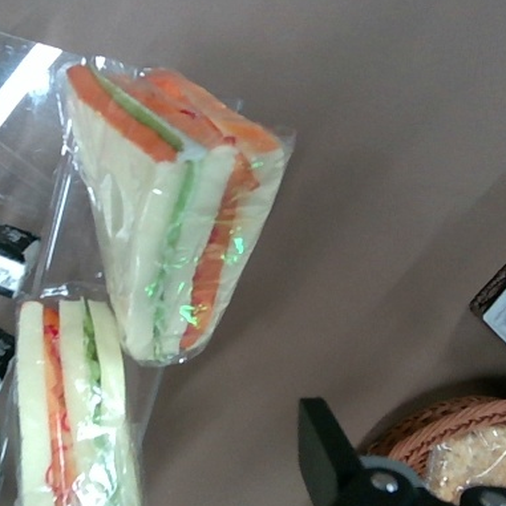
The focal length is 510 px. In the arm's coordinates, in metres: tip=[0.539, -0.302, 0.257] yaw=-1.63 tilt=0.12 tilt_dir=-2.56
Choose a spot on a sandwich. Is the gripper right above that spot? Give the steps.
Sandwich: at (80, 492)
Spot straight below the gripper: (151, 318)
Error right in the image: about -0.033 m
Error up in the image: about -0.070 m
Image right, in the arm's axes = (cos(yaw), sin(yaw)) = (cos(-1.63), sin(-1.63)) = (-0.059, -0.998)
Image up, in the arm's axes = (-sin(yaw), cos(yaw)) = (0.998, -0.059)
Move = error right * image right + error up * image up = -0.033 * (-0.059, -0.998) + (-0.070) * (0.998, -0.059) = (-0.068, 0.037) m
Target = tip + move = (0.539, -0.302) + (-0.068, 0.037) = (0.471, -0.265) m
Length of the move = sqrt((-0.068)^2 + 0.037^2) = 0.077 m
Lined up (within 0.02 m)? 0.077 >= 0.02, so no
